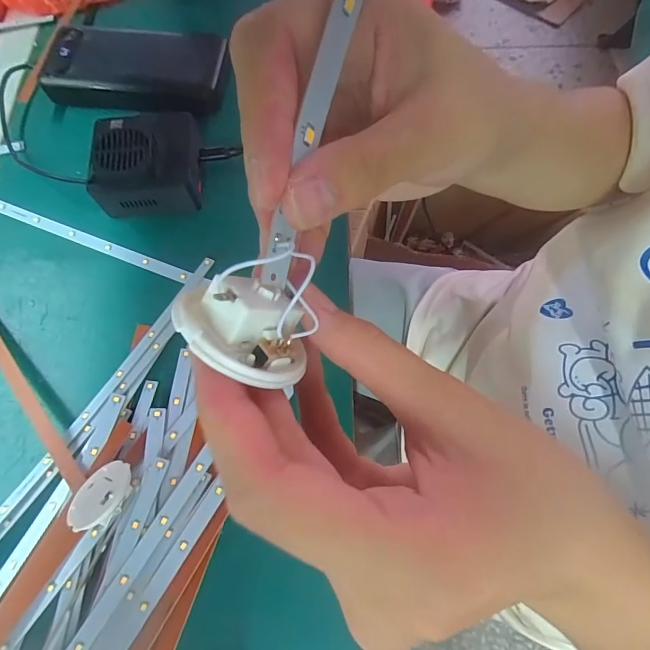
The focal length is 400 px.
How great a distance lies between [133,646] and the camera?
8.04 inches

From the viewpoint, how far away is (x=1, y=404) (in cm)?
27.0

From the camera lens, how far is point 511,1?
1412 millimetres

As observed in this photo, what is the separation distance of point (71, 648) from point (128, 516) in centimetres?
6.3

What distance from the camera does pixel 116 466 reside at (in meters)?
0.234

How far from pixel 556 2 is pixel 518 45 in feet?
0.513

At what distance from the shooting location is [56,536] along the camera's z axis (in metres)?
0.232

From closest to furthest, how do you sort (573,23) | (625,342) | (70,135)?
(625,342)
(70,135)
(573,23)

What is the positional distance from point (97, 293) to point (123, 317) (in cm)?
2.9

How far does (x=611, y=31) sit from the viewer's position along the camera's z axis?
4.326 feet

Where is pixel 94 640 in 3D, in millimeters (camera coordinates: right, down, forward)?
(-118, 162, 203)

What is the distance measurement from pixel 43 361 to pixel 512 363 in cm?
35.2

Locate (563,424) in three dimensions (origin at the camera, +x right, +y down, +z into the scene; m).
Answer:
(0.167, 0.070, 0.278)

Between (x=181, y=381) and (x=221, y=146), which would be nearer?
(x=181, y=381)

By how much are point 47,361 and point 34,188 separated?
0.486 feet

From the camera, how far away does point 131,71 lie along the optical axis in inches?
13.04

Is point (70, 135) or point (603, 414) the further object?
point (70, 135)

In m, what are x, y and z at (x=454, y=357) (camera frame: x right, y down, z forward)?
(0.124, 0.031, 0.381)

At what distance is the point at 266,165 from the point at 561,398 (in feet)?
0.921

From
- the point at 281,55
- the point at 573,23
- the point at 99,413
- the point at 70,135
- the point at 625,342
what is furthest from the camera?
the point at 573,23

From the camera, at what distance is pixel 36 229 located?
0.313 m

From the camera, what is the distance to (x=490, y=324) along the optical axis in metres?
0.370

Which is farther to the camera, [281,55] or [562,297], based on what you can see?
[562,297]
